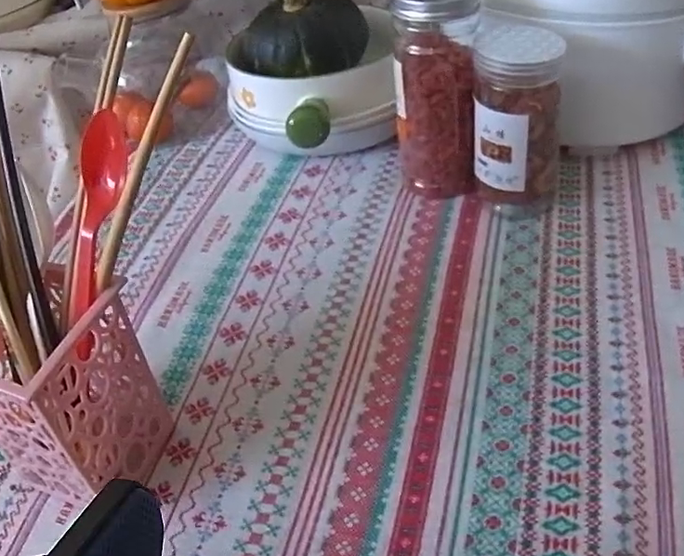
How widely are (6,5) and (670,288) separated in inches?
27.32

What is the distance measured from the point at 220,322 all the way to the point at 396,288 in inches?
4.35

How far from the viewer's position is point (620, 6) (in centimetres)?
41.0

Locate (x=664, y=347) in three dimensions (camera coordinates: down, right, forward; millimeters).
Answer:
(40, 180, 354)

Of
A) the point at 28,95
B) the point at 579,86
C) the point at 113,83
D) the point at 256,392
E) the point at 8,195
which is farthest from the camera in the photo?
the point at 28,95

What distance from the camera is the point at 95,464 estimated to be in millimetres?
300

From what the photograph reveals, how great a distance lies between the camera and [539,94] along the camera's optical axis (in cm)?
39.9

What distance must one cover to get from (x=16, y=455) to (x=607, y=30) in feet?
1.464

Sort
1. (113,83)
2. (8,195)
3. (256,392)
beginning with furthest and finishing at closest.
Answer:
(256,392) → (8,195) → (113,83)

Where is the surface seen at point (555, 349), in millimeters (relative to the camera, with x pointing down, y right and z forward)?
(40, 118, 368)

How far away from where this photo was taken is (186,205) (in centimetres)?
51.6

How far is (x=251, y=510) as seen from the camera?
0.315 meters

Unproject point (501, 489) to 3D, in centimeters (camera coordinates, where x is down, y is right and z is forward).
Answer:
(9.9, 7.2, 30.4)

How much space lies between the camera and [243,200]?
514 millimetres

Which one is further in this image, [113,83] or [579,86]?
[579,86]

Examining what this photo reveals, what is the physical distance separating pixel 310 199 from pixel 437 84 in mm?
130

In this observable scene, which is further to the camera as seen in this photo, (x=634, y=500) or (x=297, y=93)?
(x=297, y=93)

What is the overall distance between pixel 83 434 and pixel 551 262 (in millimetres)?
295

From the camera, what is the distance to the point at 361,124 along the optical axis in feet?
1.665

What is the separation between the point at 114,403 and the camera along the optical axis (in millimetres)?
311

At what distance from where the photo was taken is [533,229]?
0.448 meters

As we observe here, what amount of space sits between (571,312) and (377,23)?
0.306 m

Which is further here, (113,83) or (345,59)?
(345,59)
